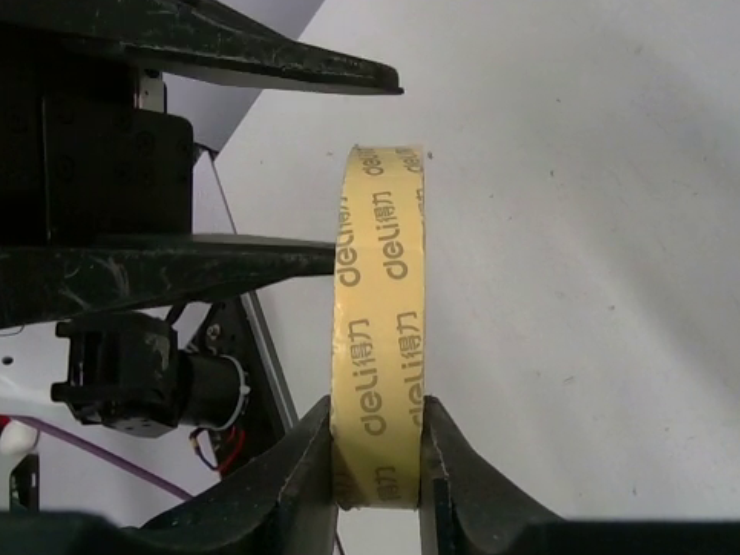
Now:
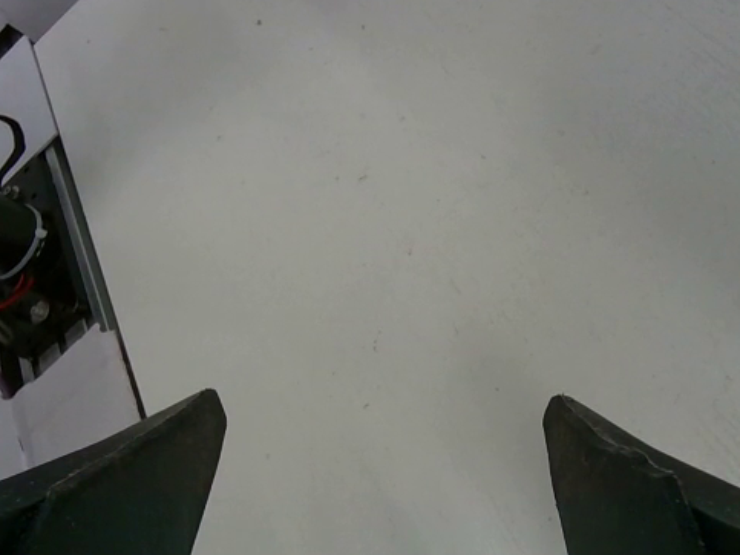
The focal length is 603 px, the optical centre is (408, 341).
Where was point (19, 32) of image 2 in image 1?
[202, 146]
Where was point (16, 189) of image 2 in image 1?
[217, 327]
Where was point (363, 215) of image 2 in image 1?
[574, 429]
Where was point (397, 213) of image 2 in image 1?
[615, 436]
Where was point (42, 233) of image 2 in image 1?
[245, 390]
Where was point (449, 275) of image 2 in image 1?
hidden
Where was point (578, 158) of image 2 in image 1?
out of view
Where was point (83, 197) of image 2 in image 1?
[277, 343]
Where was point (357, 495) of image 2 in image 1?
out of view
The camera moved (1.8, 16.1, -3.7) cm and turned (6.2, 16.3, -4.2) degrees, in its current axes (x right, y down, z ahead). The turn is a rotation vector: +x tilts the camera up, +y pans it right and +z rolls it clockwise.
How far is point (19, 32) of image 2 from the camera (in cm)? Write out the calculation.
Same point in image 1: (202, 146)
Lens distortion: small
Without the rotation = (202, 146) rotated by (-6.2, -16.3, 4.2) degrees = (10, 170)
Shift in y = 170 − 32 = 138 px
Pixels from centre = 170 − 341 = -171 px
Depth = (focal length × move down − pixels from centre × move ahead) / shift = (603 × 16.1 − (-171) × (-3.7)) / 138 = (9708.3 − 632.7) / 138 = 9075.6 / 138 = 65.8 cm
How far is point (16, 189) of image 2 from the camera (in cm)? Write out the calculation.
Same point in image 1: (217, 327)
Lens distortion: small
Without the rotation = (217, 327) rotated by (-6.2, -16.3, 4.2) degrees = (2, 372)
Shift in y = 372 − 189 = 183 px
Pixels from centre = 372 − 341 = 31 px
Depth = (focal length × move down − pixels from centre × move ahead) / shift = (603 × 16.1 − 31 × (-3.7)) / 183 = (9708.3 − (-114.7)) / 183 = 9823 / 183 = 53.7 cm
